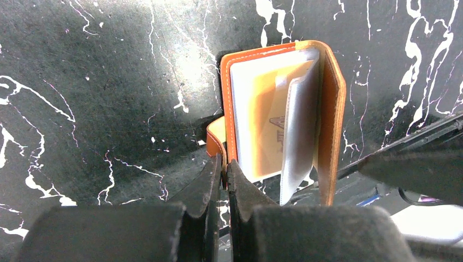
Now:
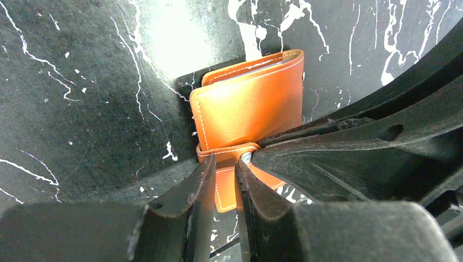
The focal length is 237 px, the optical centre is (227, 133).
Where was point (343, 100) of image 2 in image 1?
[363, 69]
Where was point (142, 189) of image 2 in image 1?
[153, 139]
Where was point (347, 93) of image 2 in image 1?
[367, 60]
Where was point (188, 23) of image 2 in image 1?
out of view
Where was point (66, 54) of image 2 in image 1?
out of view
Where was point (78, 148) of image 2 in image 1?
[94, 85]
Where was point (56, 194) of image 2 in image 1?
[72, 131]
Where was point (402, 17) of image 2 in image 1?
out of view
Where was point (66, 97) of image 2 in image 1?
[85, 31]
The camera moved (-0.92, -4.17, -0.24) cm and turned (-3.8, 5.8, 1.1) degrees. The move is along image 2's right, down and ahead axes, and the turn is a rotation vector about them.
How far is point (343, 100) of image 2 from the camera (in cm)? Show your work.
In image 1: (363, 69)
Lens distortion: small
With the camera's turn undone = (363, 69) rotated by (3.8, -5.8, -1.1) degrees = (334, 53)
Shift in y = 53 − 100 = -47 px
Pixels from centre = 53 − 133 = -80 px
Depth = (focal length × move down − pixels from centre × move ahead) / shift = (237 × (-4.17) − (-80) × (-0.24)) / (-47) = (-988.29 − 19.2) / (-47) = -1007.49 / (-47) = 21.4 cm
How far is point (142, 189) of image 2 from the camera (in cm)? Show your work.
In image 1: (153, 139)
Lens distortion: small
With the camera's turn undone = (153, 139) rotated by (3.8, -5.8, -1.1) degrees = (126, 125)
Shift in y = 125 − 189 = -64 px
Pixels from centre = 125 − 133 = -8 px
Depth = (focal length × move down − pixels from centre × move ahead) / shift = (237 × (-4.17) − (-8) × (-0.24)) / (-64) = (-988.29 − 1.92) / (-64) = -990.21 / (-64) = 15.5 cm
